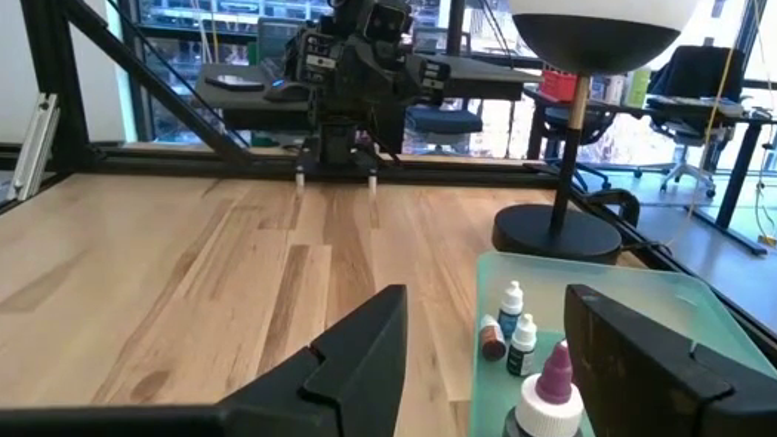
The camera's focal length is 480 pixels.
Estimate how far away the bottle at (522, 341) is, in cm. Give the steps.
Actual size ≈ 4.7 cm
Edges: (517, 375), (527, 314)
Size in the image = √((527 - 517)² + (375 - 314)²) = 62 px
Distance from the camera = focal length × actual size / size in the image = 480 × 4.7 / 62 = 36.4 cm
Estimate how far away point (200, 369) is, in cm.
33.5
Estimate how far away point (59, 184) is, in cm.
61.5
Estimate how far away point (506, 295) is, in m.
0.393
